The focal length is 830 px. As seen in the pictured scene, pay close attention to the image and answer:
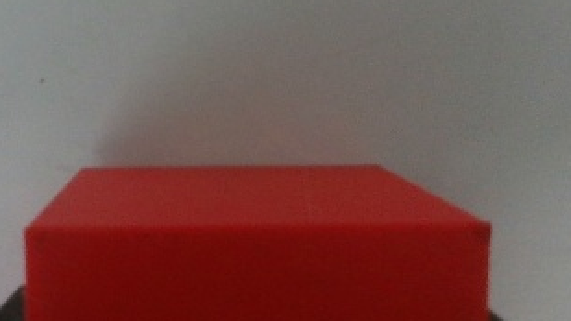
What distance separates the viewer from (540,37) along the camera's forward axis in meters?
0.145

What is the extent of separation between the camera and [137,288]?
90 mm

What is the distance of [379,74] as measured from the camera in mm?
143

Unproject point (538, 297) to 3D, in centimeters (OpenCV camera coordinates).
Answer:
(4.2, 2.3, 14.8)

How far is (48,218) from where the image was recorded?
93 mm

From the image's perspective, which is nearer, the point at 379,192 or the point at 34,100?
the point at 379,192

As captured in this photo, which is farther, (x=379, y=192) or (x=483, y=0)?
(x=483, y=0)

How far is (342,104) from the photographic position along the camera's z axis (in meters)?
0.142

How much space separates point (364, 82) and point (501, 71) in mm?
23

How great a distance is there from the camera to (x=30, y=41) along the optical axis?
0.445 ft

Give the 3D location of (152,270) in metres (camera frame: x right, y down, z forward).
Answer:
(-0.014, 0.012, 0.090)

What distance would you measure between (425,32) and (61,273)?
0.079 meters

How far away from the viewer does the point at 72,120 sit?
0.137 m

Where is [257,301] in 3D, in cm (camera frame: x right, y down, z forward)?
(-0.3, 1.5, 9.2)

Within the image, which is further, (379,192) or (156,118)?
(156,118)

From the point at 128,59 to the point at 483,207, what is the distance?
0.212 feet

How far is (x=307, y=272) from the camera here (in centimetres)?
9.2

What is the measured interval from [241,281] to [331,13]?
0.209ft

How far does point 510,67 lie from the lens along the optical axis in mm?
145

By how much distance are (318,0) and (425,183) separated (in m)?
0.036

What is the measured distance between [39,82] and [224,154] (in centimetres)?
3.3
